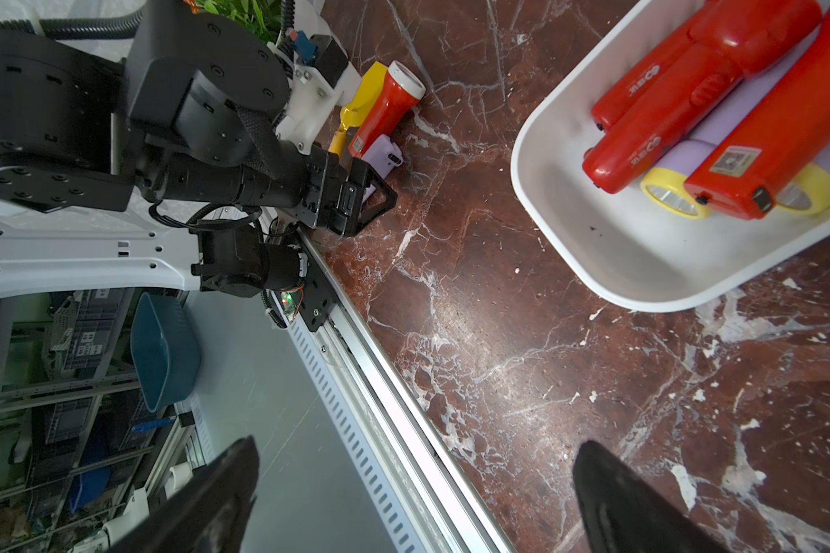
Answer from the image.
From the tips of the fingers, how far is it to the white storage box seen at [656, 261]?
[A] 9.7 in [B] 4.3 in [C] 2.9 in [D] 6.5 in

[A]

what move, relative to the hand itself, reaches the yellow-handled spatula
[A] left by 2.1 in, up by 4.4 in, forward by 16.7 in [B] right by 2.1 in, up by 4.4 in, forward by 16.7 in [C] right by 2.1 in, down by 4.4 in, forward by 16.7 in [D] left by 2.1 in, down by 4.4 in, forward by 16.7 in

[A]

